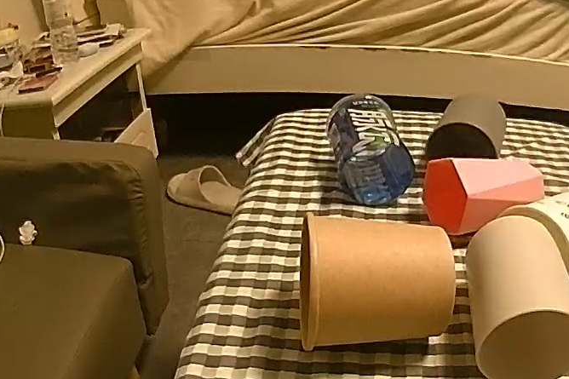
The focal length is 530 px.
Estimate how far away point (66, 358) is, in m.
0.583
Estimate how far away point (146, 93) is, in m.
1.383
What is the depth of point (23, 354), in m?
0.574
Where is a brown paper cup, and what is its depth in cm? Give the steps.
Pixel: (376, 280)
Opposite edges: (300, 281), (455, 281)
Apparent size = 455 - 300 = 155 px
Actual size: about 9.1 cm
Distance from the camera = focal length * actual size / apparent size = 530 * 9.1 / 155 = 31.1 cm
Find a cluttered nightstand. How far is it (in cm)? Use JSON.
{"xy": [68, 111], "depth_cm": 93.8}
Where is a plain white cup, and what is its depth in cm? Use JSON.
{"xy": [531, 338], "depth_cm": 28.7}
